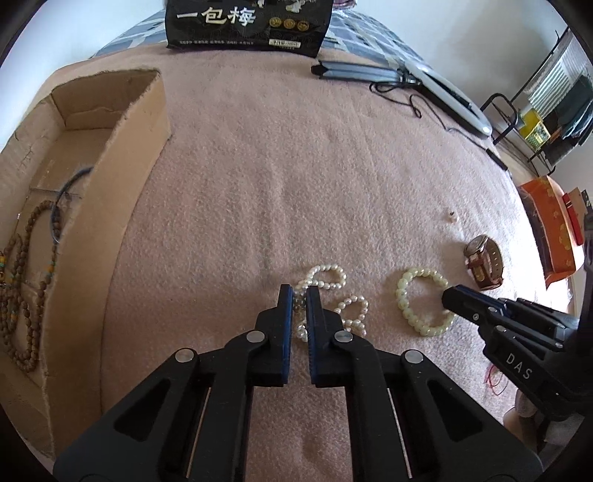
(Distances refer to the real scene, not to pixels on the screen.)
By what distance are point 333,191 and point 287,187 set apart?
0.036 m

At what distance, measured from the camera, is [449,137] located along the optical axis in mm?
277

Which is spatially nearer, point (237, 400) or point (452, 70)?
point (237, 400)

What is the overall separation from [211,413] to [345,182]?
175 millimetres

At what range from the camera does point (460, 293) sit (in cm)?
13.8

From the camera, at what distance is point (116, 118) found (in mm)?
139

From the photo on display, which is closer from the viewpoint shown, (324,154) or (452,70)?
(324,154)

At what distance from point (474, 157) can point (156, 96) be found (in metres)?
0.431

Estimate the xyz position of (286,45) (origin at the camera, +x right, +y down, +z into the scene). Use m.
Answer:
(-0.016, -0.274, 0.248)

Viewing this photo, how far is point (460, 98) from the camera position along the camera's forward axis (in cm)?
38.0

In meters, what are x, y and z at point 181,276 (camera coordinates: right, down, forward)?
(-0.070, 0.026, 0.123)

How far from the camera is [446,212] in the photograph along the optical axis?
0.656 feet

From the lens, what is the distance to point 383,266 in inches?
6.18

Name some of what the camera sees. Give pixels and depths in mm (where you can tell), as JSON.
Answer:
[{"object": "pearl necklace", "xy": [338, 309]}, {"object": "cardboard box", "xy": [122, 193], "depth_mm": 107}, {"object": "pink blanket", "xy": [259, 178], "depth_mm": 163}, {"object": "thin blue ring", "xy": [61, 200]}]

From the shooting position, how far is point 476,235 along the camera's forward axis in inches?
7.90

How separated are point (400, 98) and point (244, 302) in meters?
0.352

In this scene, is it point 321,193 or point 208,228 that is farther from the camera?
point 321,193

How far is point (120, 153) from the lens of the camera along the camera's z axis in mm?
91
